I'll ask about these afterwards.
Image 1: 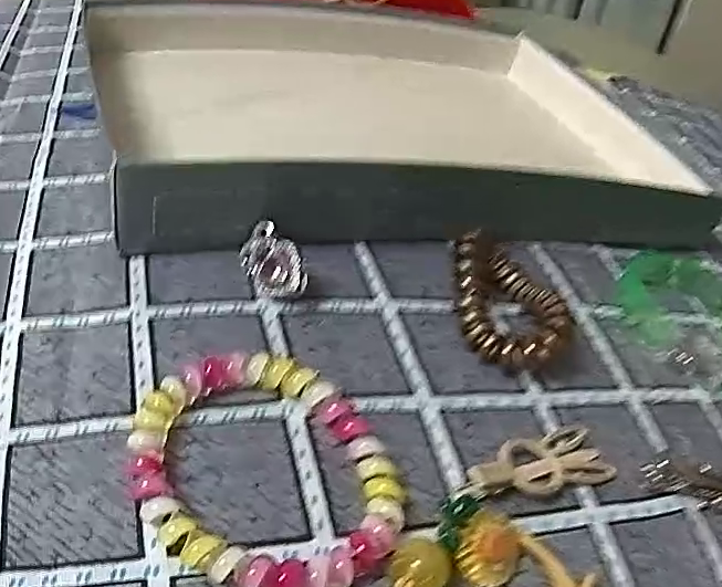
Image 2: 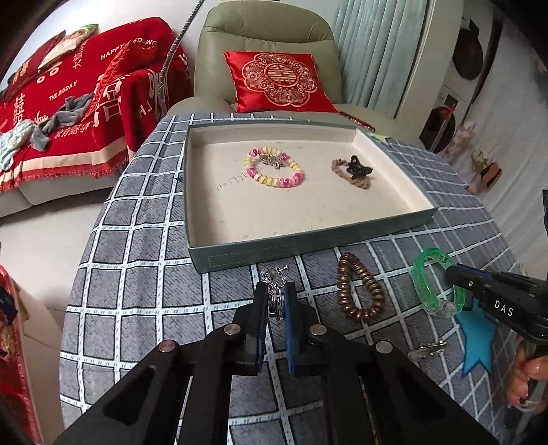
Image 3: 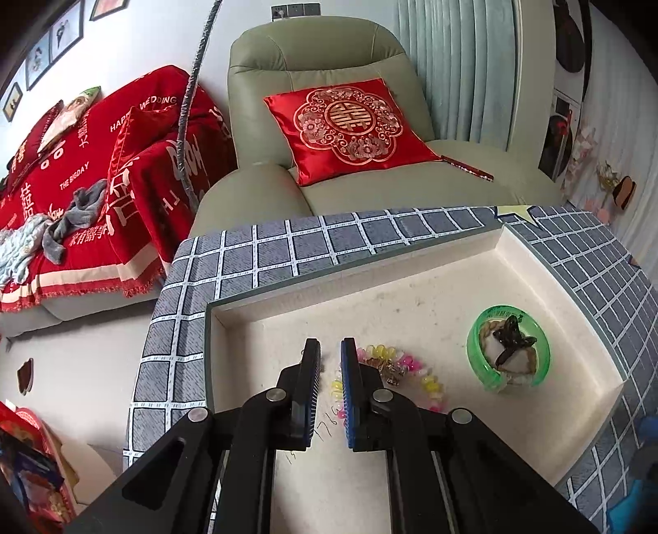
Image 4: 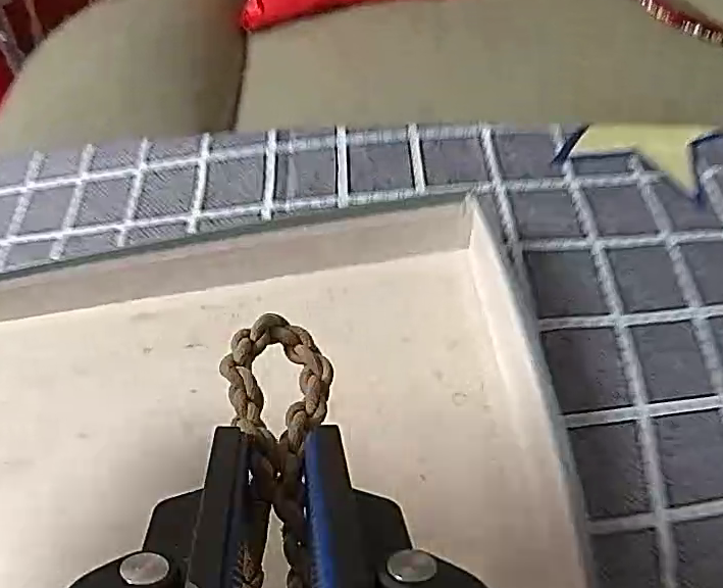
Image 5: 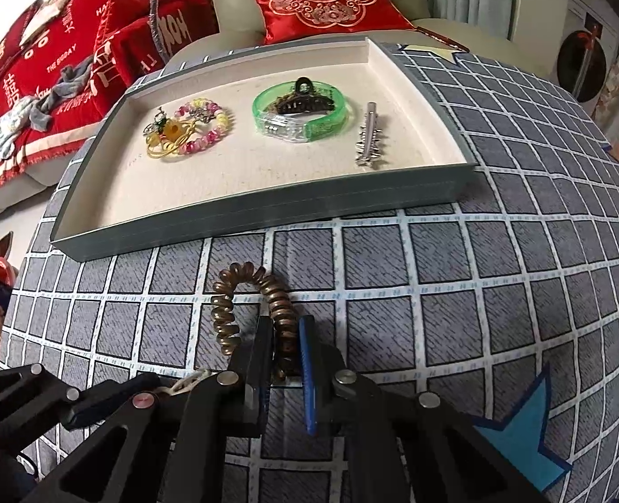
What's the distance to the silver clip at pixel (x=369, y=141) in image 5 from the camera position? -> approximately 6.9 in
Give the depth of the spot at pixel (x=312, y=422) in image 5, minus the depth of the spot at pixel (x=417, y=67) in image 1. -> -14.3 in
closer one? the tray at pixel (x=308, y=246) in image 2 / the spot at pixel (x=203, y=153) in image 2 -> the tray at pixel (x=308, y=246) in image 2
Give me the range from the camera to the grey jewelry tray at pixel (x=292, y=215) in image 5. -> approximately 6.0 in
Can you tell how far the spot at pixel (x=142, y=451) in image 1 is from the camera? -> approximately 6.1 in
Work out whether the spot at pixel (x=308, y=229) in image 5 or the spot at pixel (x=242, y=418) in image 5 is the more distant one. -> the spot at pixel (x=308, y=229) in image 5
